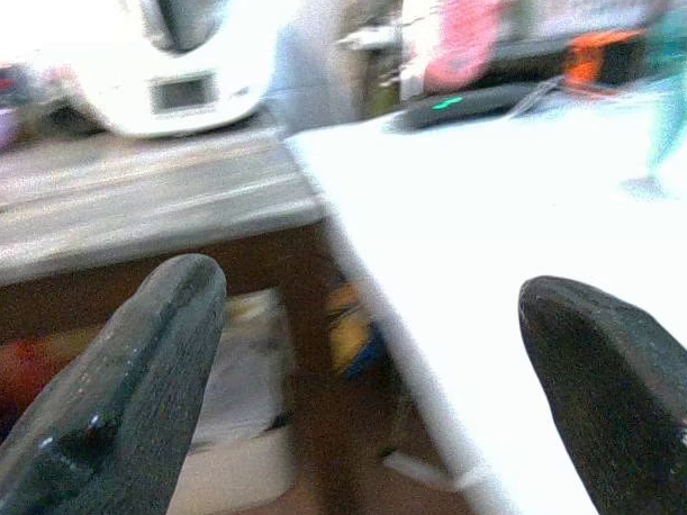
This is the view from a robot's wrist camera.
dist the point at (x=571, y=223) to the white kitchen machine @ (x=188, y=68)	0.644 m
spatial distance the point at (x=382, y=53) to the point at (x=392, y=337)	0.663 m
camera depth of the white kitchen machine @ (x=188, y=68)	0.725 m
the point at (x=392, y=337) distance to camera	0.254 m
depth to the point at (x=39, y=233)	0.428 m
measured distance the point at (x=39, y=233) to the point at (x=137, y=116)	0.342 m
